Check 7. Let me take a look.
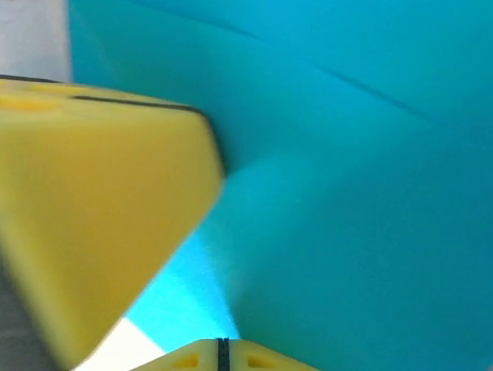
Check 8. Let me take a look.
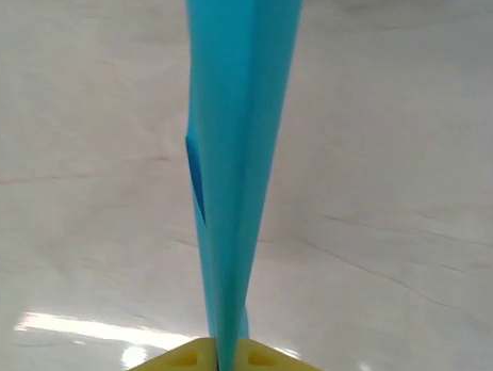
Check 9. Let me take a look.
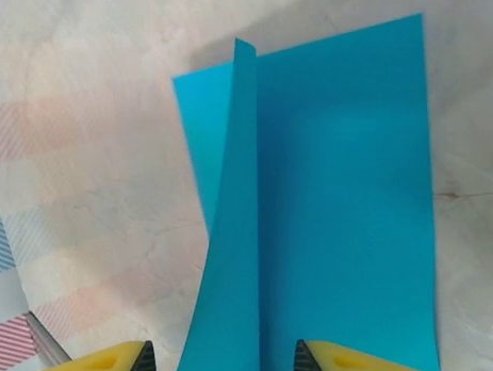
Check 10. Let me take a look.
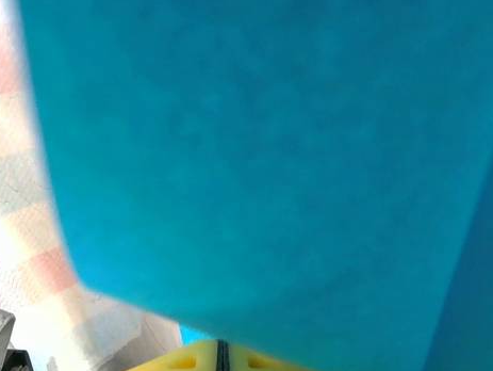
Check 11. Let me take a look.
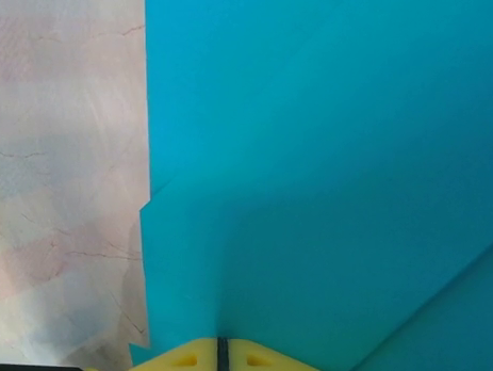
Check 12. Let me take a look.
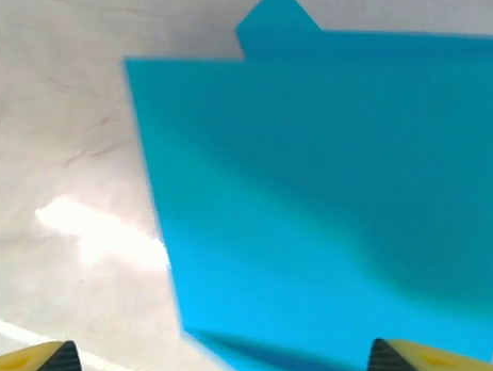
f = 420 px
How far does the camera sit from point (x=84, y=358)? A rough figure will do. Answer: 6 inches
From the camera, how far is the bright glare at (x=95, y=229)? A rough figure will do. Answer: 5 inches
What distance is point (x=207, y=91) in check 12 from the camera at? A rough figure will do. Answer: 5 inches
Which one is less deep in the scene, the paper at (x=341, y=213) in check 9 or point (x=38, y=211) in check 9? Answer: The paper at (x=341, y=213) in check 9
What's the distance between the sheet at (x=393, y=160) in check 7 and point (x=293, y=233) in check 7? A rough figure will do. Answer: 1 inch
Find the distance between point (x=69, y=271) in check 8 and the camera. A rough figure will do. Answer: 9 inches
